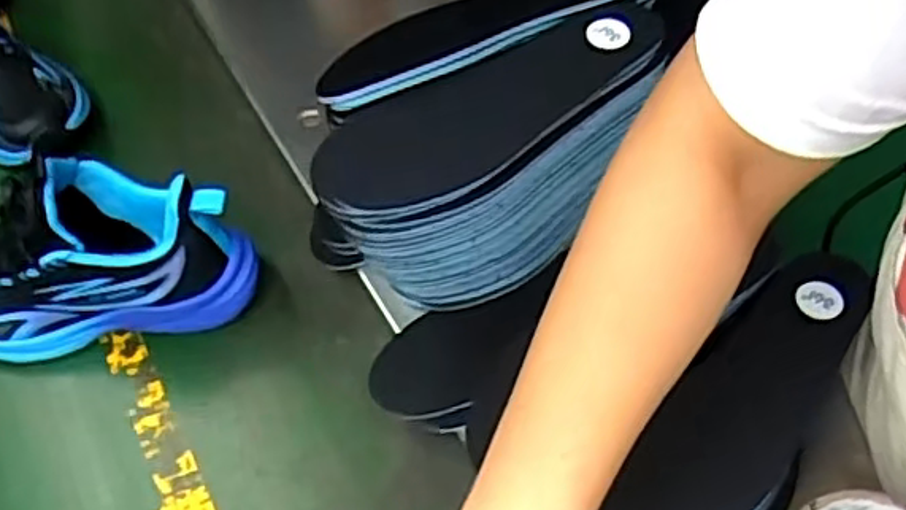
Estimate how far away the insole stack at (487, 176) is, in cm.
58.4
